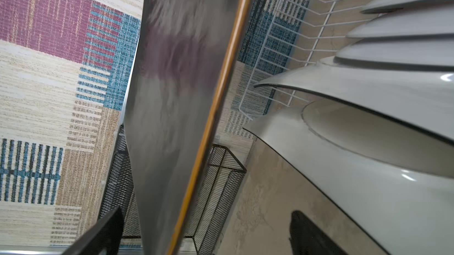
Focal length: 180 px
Lining up the fingers on the plate at <410, 208> means moving them 4.2 inches right and 0.2 inches up.
